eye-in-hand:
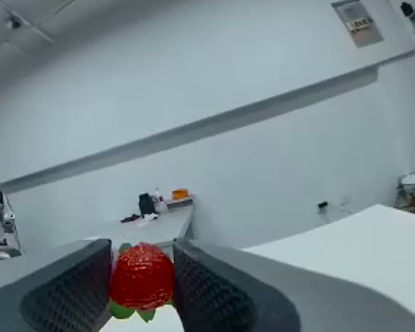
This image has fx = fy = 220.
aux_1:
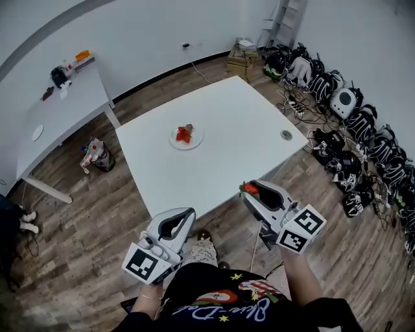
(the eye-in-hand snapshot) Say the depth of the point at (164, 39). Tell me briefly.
Depth: 1.98 meters.
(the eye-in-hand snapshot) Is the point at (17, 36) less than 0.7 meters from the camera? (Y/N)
N.
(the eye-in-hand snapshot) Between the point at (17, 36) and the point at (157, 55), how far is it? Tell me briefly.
Around 1.75 meters, point to point.
